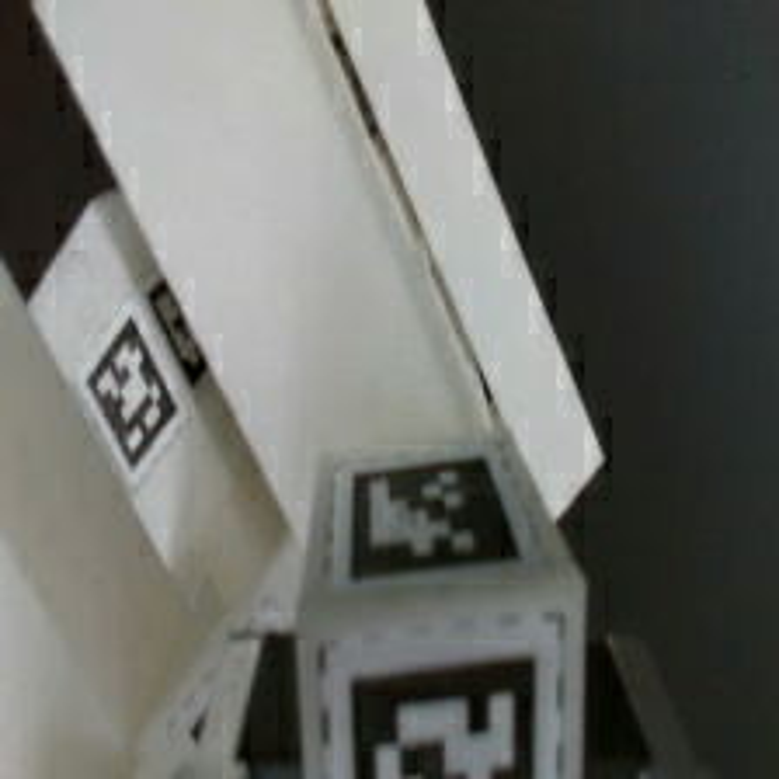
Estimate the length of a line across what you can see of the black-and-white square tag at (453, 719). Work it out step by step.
True span ≈ 1.9 cm
Edges: (356, 719), (530, 719)
Span in the image = 530 - 356 = 174 px
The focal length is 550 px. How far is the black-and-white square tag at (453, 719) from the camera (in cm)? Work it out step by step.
Depth = focal length · true span / span in the image = 550 · 1.9 / 174 = 6.0 cm
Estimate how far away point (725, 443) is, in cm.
19.5
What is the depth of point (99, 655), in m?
0.104
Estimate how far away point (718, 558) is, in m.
0.201
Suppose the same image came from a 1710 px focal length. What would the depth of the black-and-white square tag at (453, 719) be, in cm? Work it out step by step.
Depth = focal length · true span / span in the image = 1710 · 1.9 / 174 = 18.7 cm
